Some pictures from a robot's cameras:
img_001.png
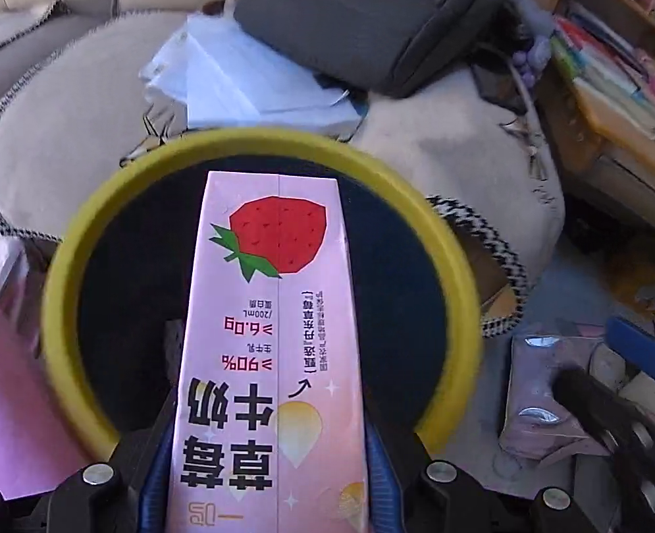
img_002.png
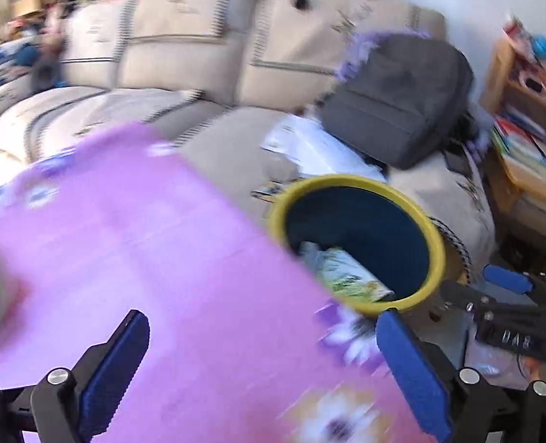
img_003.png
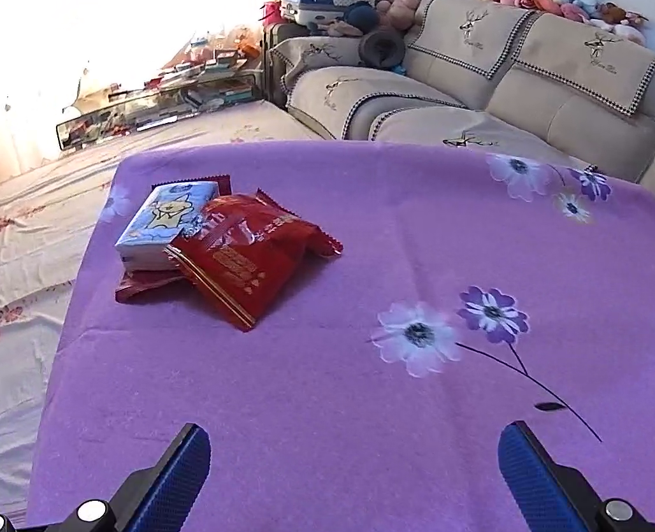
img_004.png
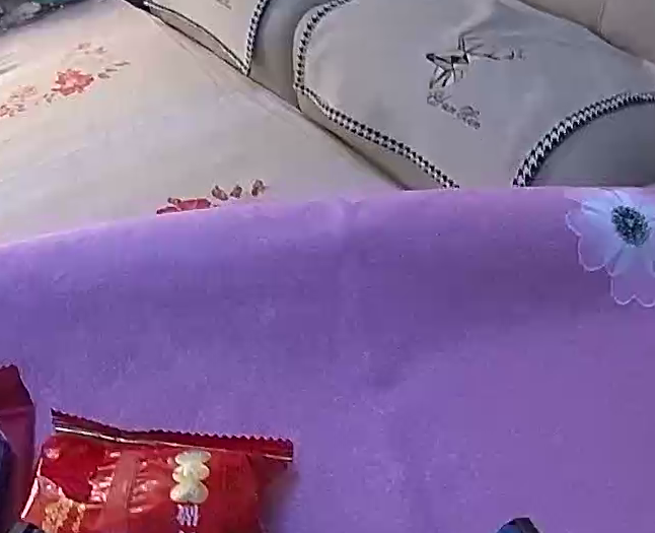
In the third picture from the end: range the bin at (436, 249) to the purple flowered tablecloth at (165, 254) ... 33 cm
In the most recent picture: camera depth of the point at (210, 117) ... 137 cm
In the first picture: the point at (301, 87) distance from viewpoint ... 50 cm
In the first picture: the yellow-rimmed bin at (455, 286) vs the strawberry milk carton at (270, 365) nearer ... the strawberry milk carton
